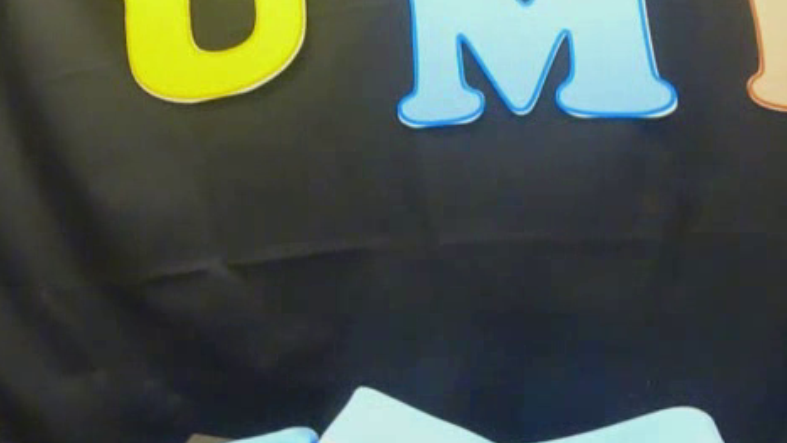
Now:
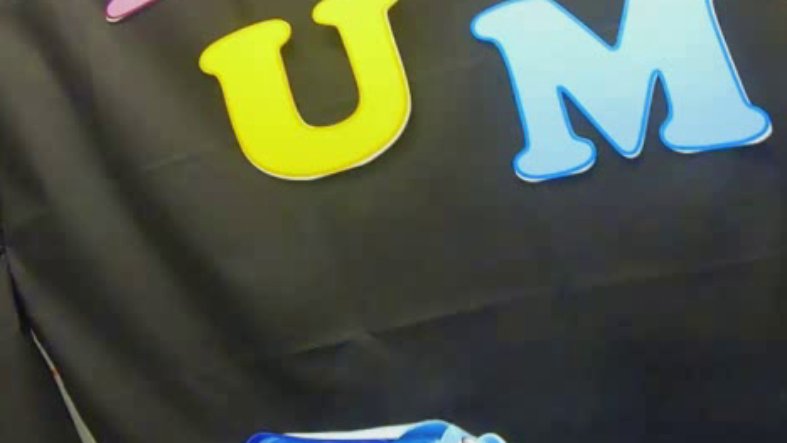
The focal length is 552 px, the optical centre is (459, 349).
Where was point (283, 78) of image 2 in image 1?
[186, 1]
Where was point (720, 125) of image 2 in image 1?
[622, 94]
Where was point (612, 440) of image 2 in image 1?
[469, 410]
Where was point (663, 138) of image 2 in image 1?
[558, 99]
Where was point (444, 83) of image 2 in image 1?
[345, 21]
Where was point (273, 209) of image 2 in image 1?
[152, 131]
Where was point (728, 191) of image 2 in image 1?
[619, 163]
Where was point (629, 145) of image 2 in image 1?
[521, 102]
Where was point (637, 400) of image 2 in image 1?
[489, 368]
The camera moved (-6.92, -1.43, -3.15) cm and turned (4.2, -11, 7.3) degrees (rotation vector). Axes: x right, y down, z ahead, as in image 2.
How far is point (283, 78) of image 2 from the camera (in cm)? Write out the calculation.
Match in image 1: (186, 1)
Lens distortion: too large to triangulate
Depth ≈ 69.1 cm
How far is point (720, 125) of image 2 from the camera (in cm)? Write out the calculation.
Match in image 1: (622, 94)
Lens distortion: too large to triangulate
Depth ≈ 60.8 cm
